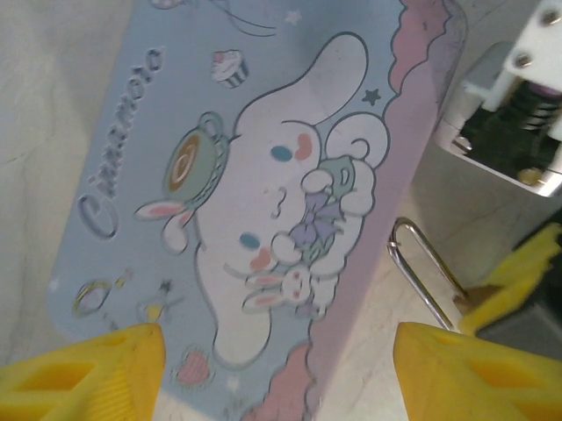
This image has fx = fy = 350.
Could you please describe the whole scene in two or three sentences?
A flat, rounded-corner item in pastel blue and pink, printed with a long-eared white cartoon character, lies on a pale surface with faint veins. To its right are a bent metal loop, a white piece of hardware with metal parts, and a blurry yellow and black object. Two yellow gripper fingers reach in from the bottom corners.

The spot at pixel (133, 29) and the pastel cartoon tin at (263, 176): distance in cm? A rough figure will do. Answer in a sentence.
Taking depth into account, the spot at pixel (133, 29) and the pastel cartoon tin at (263, 176) are 8cm apart.

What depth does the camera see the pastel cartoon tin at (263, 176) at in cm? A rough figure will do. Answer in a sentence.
Along the camera's viewing axis, the pastel cartoon tin at (263, 176) is 13cm out.

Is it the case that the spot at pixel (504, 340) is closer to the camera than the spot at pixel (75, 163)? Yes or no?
yes

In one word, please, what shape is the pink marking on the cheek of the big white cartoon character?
Heart

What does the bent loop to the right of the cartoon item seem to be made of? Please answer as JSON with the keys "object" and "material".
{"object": "bent loop", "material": "metal"}

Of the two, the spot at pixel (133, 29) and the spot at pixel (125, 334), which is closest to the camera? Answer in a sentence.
Weighing the spot at pixel (133, 29) against the spot at pixel (125, 334) for camera distance, the nearer is the spot at pixel (125, 334).

